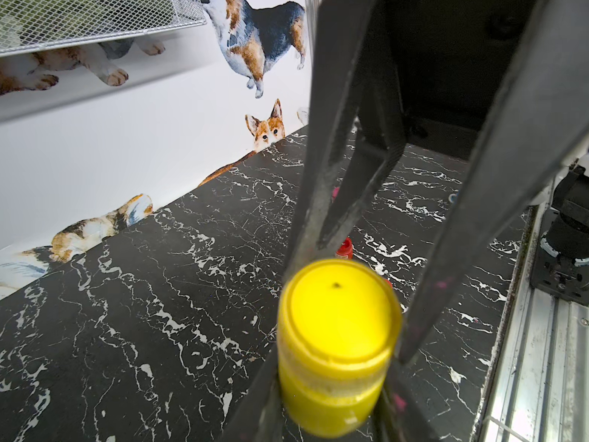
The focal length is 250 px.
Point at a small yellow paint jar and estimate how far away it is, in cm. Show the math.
Location: (338, 318)
Edges: (277, 329), (387, 365)
Apparent span = sqrt((387 - 277)^2 + (365 - 329)^2) = 116 px
True span: about 2.8 cm
Distance = focal length * true span / apparent span = 250 * 2.8 / 116 = 6.0 cm
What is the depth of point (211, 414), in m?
0.300
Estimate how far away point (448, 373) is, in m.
0.315
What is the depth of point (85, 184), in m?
0.522
